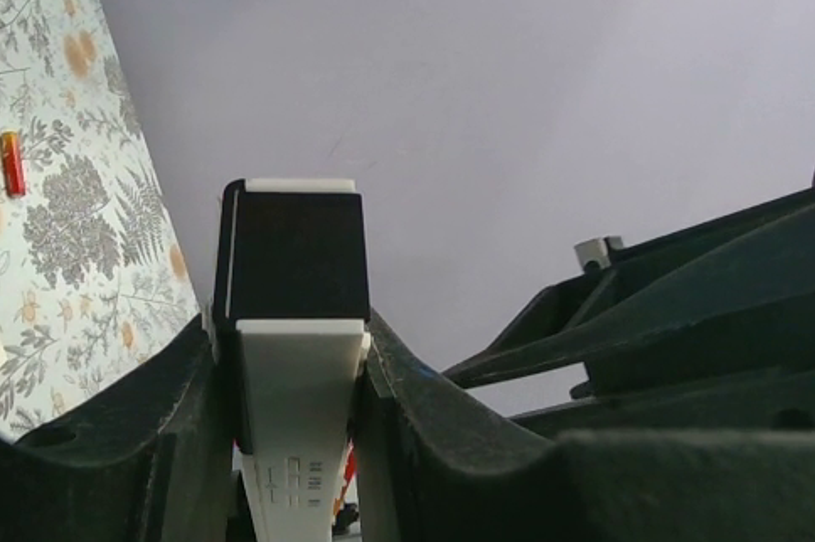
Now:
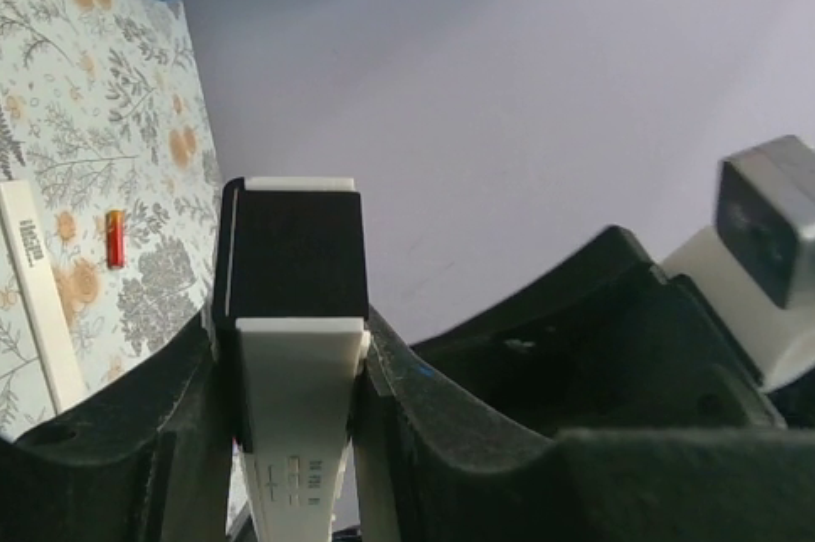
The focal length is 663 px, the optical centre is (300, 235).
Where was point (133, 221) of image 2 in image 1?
[32, 142]
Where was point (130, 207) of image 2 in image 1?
[26, 127]
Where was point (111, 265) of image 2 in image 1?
[12, 193]
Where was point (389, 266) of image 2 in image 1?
[312, 169]
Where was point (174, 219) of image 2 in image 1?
[78, 136]
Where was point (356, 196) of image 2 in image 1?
moved
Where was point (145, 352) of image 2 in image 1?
[61, 283]
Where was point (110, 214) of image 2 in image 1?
[3, 137]
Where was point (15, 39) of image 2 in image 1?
out of view
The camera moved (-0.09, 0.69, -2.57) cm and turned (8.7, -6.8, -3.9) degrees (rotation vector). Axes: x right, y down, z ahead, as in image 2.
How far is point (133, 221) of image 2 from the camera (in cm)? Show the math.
Same point in image 1: (32, 142)
Lens distortion: small
Without the rotation = (32, 142) rotated by (-8.7, 6.8, 3.9) degrees = (125, 230)
Parallax in y = 230 − 221 = 9 px, too small to triangulate
Depth ≈ 52.4 cm
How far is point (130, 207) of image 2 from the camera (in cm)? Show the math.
Same point in image 1: (26, 127)
Lens distortion: small
Without the rotation = (26, 127) rotated by (-8.7, 6.8, 3.9) degrees = (122, 216)
Parallax in y = 216 − 207 = 9 px, too small to triangulate
Depth ≈ 52.6 cm
